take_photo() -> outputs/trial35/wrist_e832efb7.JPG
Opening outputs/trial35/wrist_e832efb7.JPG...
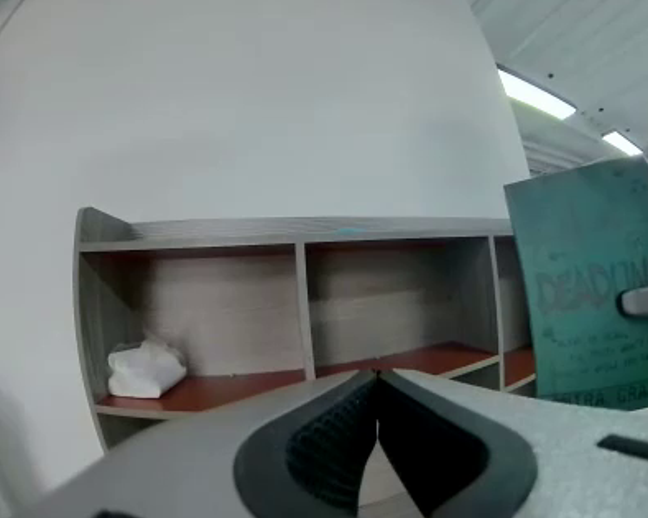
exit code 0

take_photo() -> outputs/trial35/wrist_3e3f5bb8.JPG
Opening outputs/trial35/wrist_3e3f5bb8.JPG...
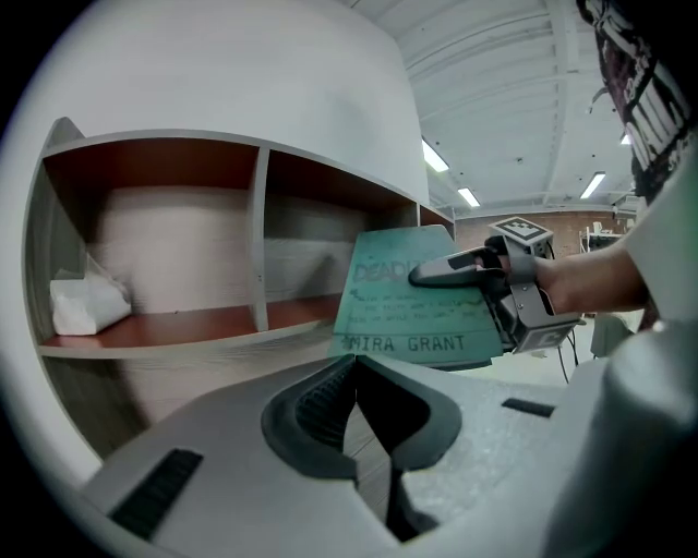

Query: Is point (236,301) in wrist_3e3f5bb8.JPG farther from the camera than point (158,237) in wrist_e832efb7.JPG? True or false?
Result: false
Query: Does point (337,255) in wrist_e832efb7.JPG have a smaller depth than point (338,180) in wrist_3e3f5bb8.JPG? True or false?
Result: false
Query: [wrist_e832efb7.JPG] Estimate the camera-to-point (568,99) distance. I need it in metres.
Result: 1.554 m
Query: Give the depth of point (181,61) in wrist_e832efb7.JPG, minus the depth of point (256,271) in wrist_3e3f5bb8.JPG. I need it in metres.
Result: 0.290 m
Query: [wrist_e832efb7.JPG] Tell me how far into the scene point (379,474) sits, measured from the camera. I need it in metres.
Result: 0.408 m
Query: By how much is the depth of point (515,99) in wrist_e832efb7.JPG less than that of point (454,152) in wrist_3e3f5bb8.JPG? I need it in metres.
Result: 0.650 m
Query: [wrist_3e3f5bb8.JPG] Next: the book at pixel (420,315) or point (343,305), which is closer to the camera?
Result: the book at pixel (420,315)
